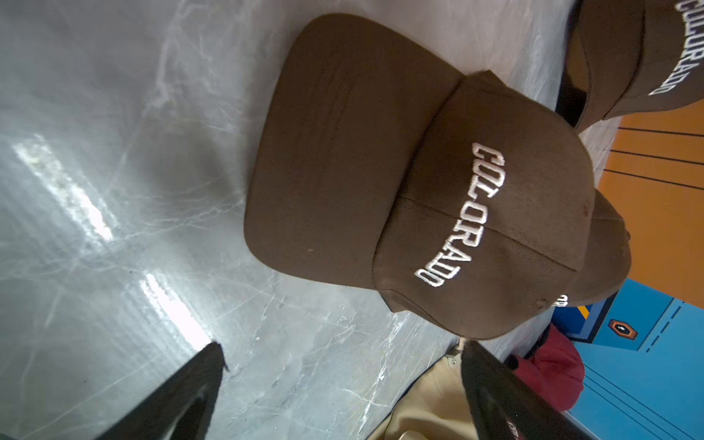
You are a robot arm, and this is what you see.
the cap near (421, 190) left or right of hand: right
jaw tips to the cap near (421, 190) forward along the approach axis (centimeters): 6
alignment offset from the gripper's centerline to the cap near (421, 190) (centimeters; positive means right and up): (4, 4)
